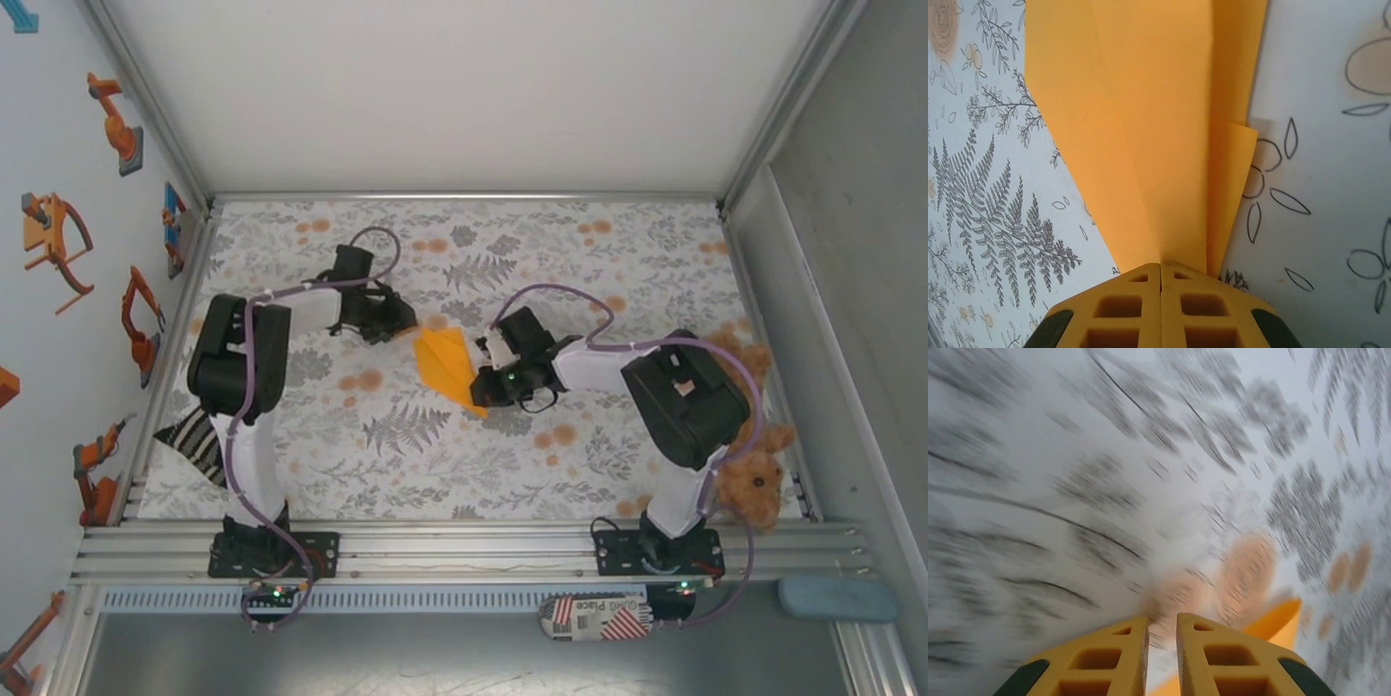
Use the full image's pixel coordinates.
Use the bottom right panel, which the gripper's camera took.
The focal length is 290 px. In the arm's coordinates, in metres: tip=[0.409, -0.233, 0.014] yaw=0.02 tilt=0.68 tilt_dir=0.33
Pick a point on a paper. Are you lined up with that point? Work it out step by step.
Paper: pixel (1277, 618)
Going straight down, the gripper lands at: (1153, 621)
Error right in the image ≈ 0.071 m
Error up in the image ≈ -0.025 m
Image right, in the arm's axes = (cos(yaw), sin(yaw)) = (cos(0.02), sin(0.02)) = (1.000, 0.020)
Image up, in the arm's axes = (-sin(yaw), cos(yaw)) = (-0.020, 1.000)
Move = error right · image right + error up · image up = 0.071 · (1.000, 0.020) + (-0.025) · (-0.020, 1.000) = (0.071, -0.024) m
New position = tip + move = (0.409, -0.233) + (0.071, -0.024) = (0.480, -0.257) m
Length of the move = √(0.071² + (-0.024)²) = 0.075 m
Lined up (within 0.02 m)? 0.075 ≥ 0.02, so no
